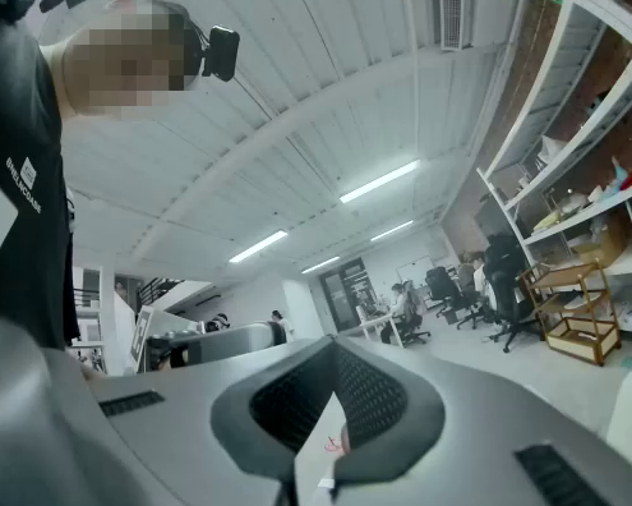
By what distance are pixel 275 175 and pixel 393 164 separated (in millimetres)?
1830

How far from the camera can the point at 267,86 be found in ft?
4.23

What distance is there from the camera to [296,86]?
53.18 inches

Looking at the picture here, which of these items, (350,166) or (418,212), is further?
(418,212)

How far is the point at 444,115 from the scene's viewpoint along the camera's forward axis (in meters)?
1.86

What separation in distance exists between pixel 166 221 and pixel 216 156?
3.971 feet

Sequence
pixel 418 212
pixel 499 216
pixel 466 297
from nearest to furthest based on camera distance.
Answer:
pixel 499 216 → pixel 466 297 → pixel 418 212

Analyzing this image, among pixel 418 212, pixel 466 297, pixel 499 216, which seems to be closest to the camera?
pixel 499 216

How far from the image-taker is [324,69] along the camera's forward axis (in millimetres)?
1244

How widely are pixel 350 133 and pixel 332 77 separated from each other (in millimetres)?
735

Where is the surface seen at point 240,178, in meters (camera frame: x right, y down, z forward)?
(-0.941, -0.908, 2.227)

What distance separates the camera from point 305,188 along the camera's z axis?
2769 mm

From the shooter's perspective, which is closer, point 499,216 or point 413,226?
point 499,216

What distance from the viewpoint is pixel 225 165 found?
5.870 feet

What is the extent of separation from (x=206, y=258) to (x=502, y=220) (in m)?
5.06

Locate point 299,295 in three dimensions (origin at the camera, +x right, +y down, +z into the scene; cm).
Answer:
(-46.2, 116.8, 522.4)

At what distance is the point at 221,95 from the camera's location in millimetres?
1258

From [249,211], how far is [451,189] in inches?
173.31

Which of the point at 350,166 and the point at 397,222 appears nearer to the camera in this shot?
the point at 350,166

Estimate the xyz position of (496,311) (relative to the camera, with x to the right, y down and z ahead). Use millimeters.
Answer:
(1886, 650, 1502)

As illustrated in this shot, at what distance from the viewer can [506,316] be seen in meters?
1.36

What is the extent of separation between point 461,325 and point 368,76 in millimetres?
3901

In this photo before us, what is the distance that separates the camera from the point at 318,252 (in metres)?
5.41
